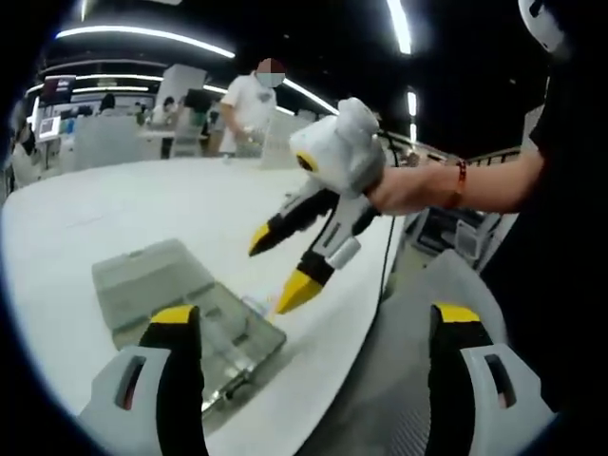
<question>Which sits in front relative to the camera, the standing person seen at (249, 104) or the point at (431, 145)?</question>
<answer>The closer one is the standing person seen at (249, 104).</answer>
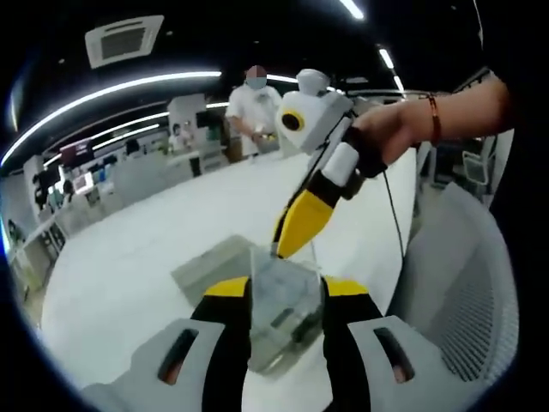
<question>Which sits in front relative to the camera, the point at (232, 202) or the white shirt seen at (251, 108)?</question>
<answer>The closer one is the point at (232, 202).</answer>
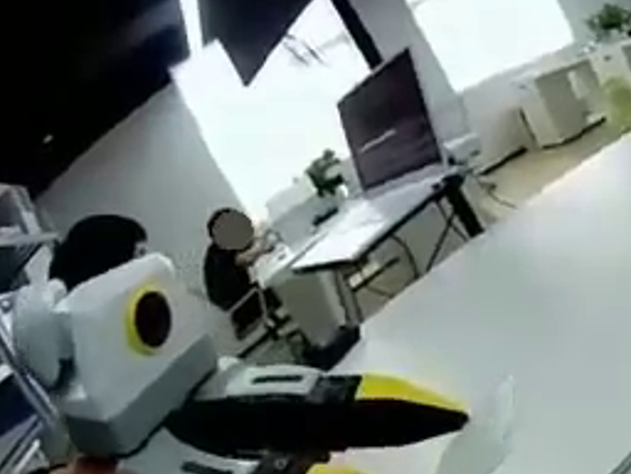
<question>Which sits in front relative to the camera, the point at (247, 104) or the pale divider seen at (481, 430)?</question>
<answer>The closer one is the pale divider seen at (481, 430).</answer>
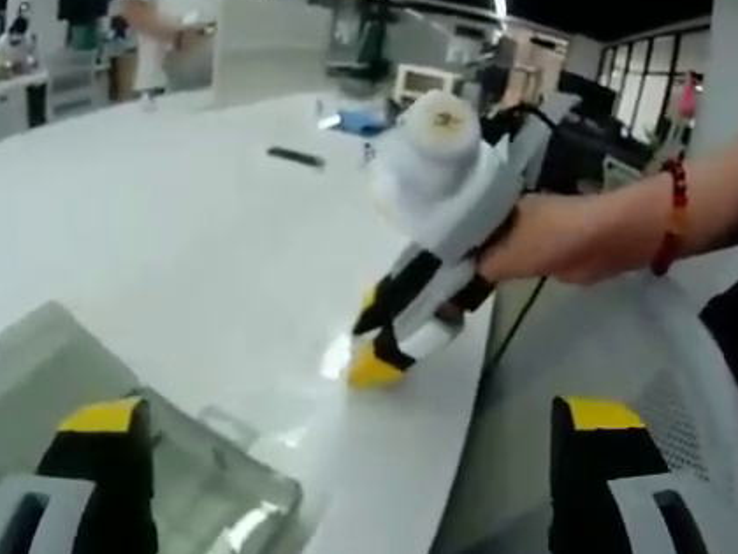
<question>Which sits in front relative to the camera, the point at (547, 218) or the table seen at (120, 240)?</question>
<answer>The closer one is the point at (547, 218).</answer>
